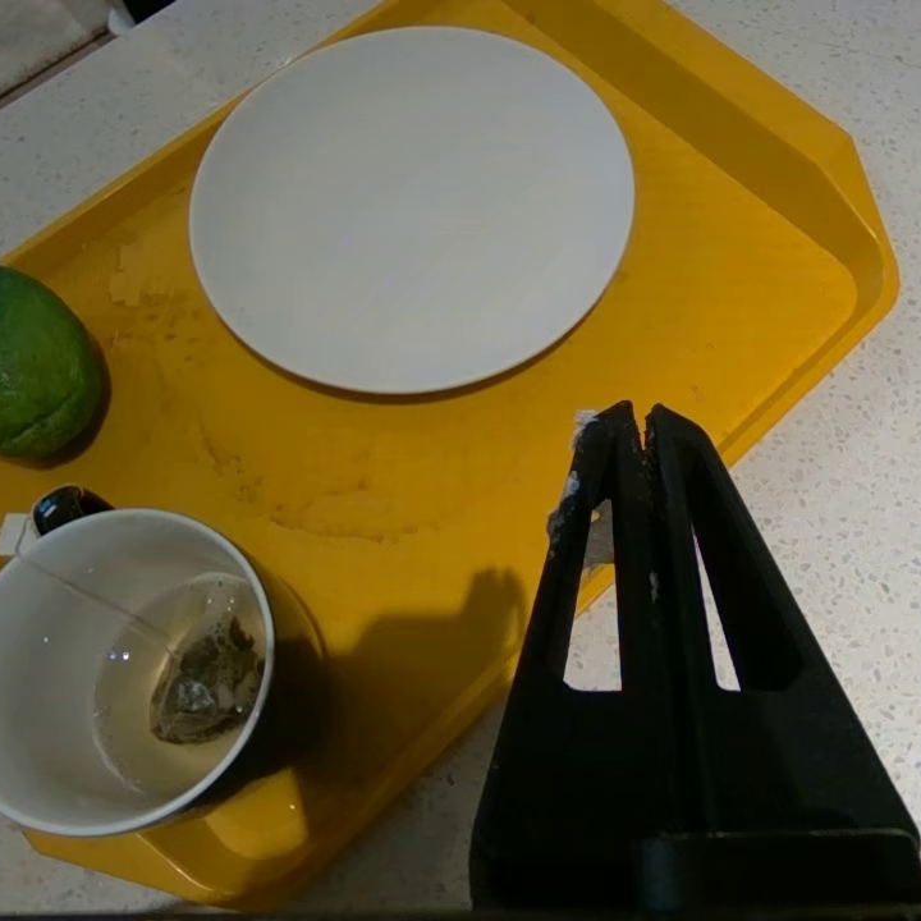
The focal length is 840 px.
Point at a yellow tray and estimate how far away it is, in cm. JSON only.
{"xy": [768, 257], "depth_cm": 39.6}
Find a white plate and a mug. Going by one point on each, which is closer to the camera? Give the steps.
White plate: at (409, 206), depth ≈ 39.1 cm
Mug: at (53, 768), depth ≈ 24.3 cm
Comparison: 24.3 < 39.1
Closer to the camera: mug
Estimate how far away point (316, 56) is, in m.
0.410
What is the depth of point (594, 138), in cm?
40.2
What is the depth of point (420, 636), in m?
0.329
